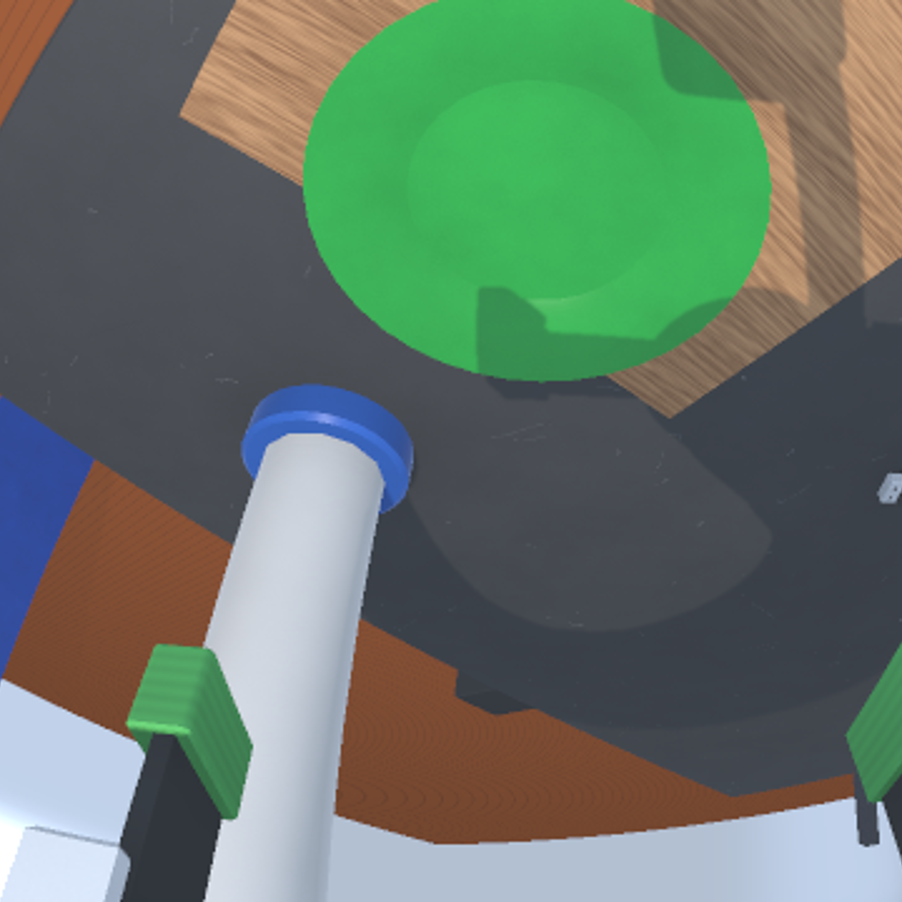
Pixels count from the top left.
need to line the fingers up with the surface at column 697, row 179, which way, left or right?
Right.
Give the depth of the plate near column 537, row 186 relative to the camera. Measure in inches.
Approx. 10.0 in.
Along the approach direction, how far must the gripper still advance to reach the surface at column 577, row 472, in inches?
Approx. 9.7 in.
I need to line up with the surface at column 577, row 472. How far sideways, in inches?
1.4 in to the right.
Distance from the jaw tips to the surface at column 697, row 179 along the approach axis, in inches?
Approx. 7.3 in.
